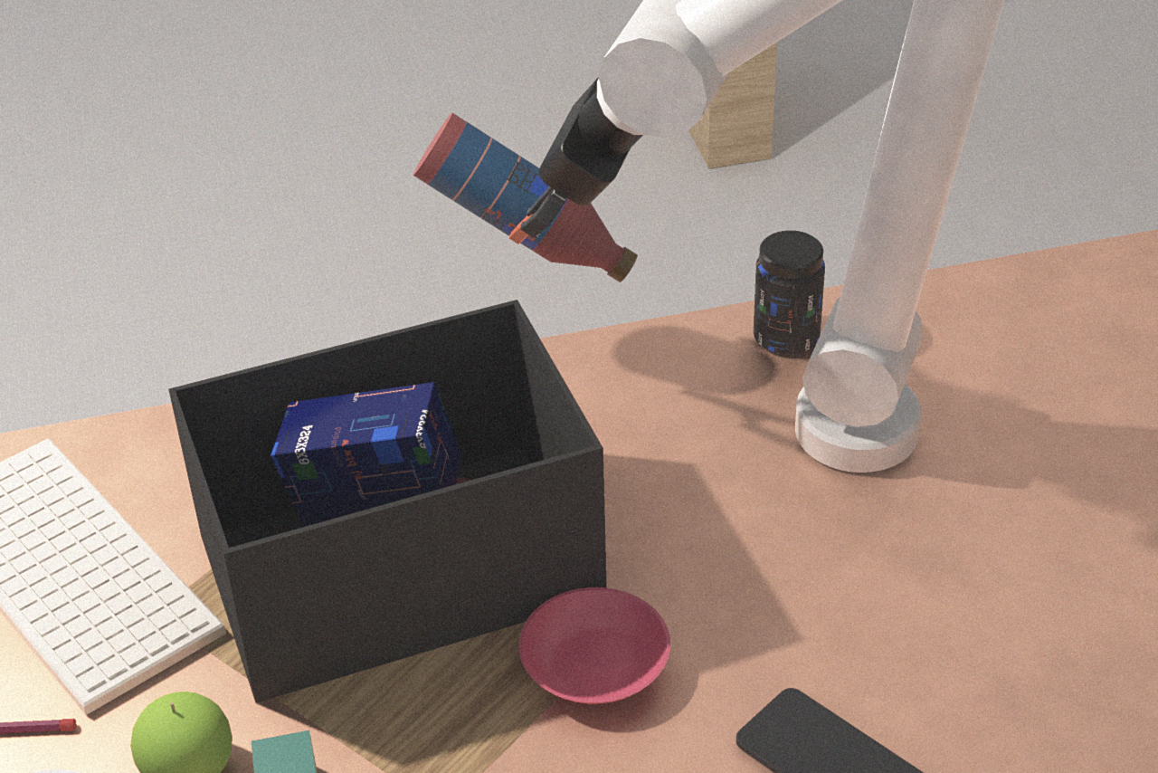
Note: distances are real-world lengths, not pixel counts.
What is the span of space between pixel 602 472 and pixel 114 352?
200.0 centimetres

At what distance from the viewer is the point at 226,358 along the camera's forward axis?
10.860 ft

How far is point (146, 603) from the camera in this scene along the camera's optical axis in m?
1.59

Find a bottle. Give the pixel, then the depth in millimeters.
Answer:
(511,195), 1686 millimeters

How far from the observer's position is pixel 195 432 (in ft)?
5.23

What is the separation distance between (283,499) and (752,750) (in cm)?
47.4

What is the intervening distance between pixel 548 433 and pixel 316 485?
20.6 centimetres

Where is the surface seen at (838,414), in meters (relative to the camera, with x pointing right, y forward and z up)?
(0.226, 1.682, -0.024)

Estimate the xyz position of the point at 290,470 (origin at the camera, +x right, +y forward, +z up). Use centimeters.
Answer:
(-23.1, 154.9, -6.7)

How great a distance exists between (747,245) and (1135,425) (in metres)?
1.80

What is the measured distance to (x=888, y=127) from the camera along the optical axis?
4.952 ft

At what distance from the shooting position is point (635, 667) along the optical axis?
154.3cm

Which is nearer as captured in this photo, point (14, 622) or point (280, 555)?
point (280, 555)

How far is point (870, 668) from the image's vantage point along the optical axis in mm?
1542

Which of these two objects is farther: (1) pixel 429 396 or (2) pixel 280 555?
(1) pixel 429 396

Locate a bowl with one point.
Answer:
(594, 644)

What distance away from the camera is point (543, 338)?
1.86 metres

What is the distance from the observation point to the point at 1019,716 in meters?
1.50
